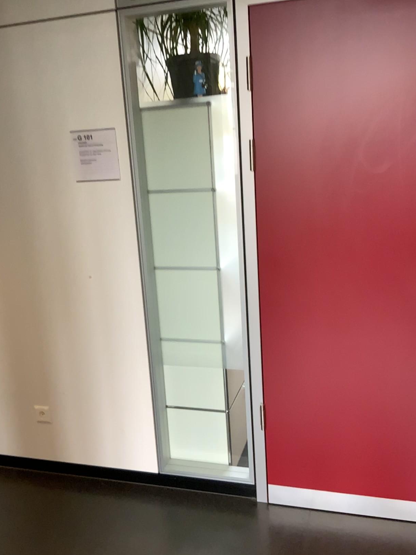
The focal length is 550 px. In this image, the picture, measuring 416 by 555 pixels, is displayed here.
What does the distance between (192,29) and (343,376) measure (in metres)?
1.63

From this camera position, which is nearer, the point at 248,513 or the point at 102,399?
the point at 248,513

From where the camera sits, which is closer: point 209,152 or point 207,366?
point 209,152

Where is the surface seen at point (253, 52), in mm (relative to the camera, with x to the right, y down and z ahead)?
(172, -844, 2058)

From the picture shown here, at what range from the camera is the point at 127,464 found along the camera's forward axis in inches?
107

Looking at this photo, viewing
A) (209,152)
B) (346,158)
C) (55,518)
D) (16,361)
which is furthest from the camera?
(16,361)

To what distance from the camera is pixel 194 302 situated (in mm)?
2517

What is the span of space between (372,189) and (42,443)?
80.0 inches

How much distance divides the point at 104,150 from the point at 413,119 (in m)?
1.22

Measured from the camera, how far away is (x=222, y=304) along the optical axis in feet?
8.01

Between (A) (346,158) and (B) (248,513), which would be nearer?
(A) (346,158)

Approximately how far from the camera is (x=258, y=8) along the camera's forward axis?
2.01m

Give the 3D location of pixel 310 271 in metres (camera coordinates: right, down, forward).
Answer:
(0.41, -0.03, 2.22)

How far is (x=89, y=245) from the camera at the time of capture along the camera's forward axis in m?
2.46

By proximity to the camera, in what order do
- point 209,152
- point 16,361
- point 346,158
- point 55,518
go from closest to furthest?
1. point 346,158
2. point 209,152
3. point 55,518
4. point 16,361

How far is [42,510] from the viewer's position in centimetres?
253

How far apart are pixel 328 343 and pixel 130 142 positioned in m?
1.17

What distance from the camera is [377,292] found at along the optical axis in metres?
2.16

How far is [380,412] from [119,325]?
1.18 meters

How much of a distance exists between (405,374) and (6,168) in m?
1.94

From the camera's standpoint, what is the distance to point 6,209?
8.35 feet

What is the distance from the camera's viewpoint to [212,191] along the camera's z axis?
2347 millimetres

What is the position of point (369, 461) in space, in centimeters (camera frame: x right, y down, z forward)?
(68, 78, 235)
